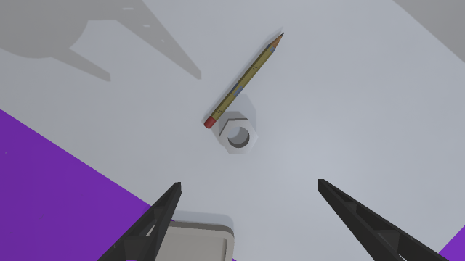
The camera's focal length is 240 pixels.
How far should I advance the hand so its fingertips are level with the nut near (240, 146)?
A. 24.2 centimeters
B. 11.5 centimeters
B. 11.5 centimeters
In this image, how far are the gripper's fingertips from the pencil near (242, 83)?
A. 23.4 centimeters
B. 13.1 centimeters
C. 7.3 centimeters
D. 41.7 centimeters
B. 13.1 centimeters
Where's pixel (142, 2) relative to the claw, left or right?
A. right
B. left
B. left
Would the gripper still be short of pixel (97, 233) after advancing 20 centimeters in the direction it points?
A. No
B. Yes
A. No
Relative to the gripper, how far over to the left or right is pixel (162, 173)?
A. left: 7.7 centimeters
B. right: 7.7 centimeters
A. left: 7.7 centimeters
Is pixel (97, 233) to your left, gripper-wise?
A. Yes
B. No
A. Yes
